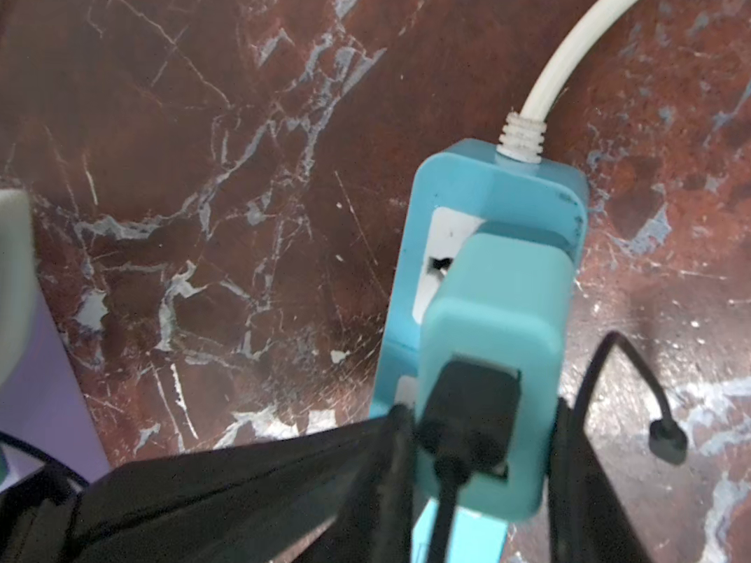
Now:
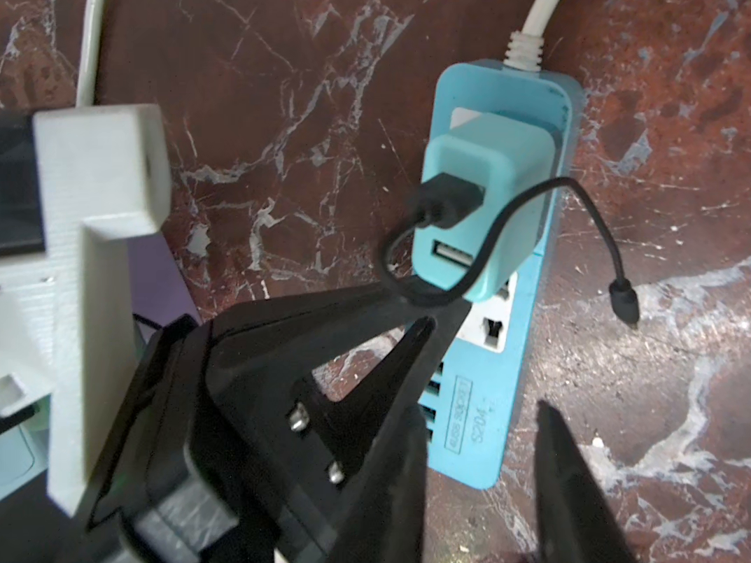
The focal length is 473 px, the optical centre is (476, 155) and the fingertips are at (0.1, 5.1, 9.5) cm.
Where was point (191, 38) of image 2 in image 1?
[100, 58]
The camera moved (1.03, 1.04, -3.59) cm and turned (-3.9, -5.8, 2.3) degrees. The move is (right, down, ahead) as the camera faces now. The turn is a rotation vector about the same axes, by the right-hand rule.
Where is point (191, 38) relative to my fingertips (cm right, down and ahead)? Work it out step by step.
Same point in image 1: (100, 58)
Lens distortion: small
With the camera's turn undone = (100, 58) rotated by (3.9, 5.8, -2.3) degrees = (164, 46)
Disparity in x = 164 - 191 = -27 px
Pixels from centre = 164 - 476 = -312 px
Depth = (focal length * move right - pixels from centre * move ahead) / disparity = (473 * 1.03 - (-312) * (-3.59)) / (-27) = (487.19 - 1120.08) / (-27) = -632.89 / (-27) = 23.4 cm
Right of the camera ~ -14.1 cm
Down from the camera ~ -5.4 cm
From the fingertips = (right, down, depth) - fingertips = (-14.1, -5.4, 23.4) - (0.1, 5.1, 9.5) = (-14.2, -10.5, 13.9) cm
Would closing now pinch that exact spot? no
